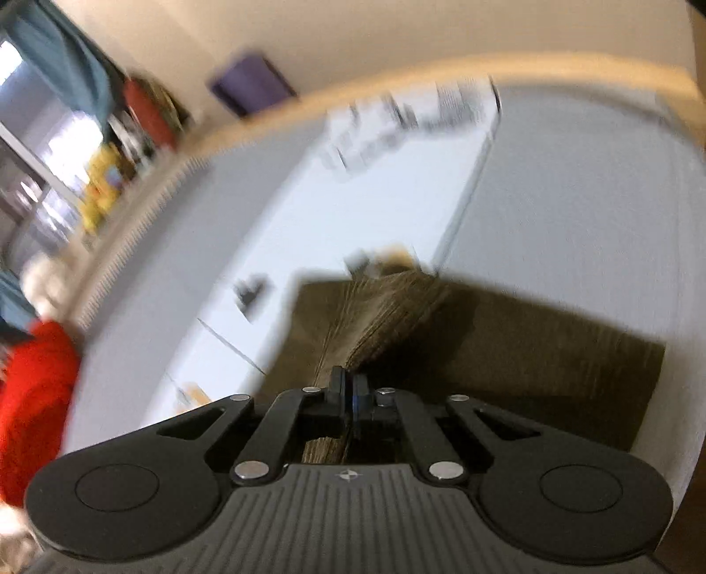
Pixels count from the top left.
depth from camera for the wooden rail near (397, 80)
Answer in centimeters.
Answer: Looks like 43.9 centimeters.
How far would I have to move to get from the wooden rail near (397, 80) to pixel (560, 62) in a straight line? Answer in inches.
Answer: approx 10.2 inches
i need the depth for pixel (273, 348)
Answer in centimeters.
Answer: It's about 33.9 centimeters away.
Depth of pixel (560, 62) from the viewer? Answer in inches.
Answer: Somewhere near 10.3 inches.
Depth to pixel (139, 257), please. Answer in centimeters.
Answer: Its depth is about 92.1 centimeters.
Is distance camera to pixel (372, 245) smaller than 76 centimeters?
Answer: yes
